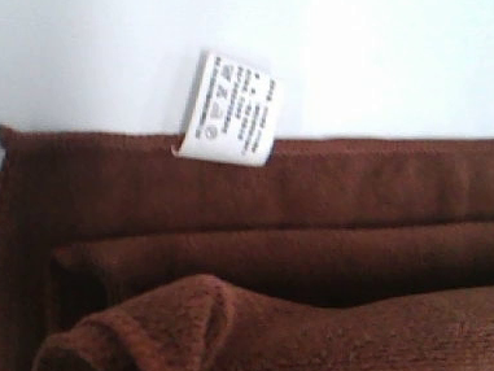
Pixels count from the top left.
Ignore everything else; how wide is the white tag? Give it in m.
0.03 m.
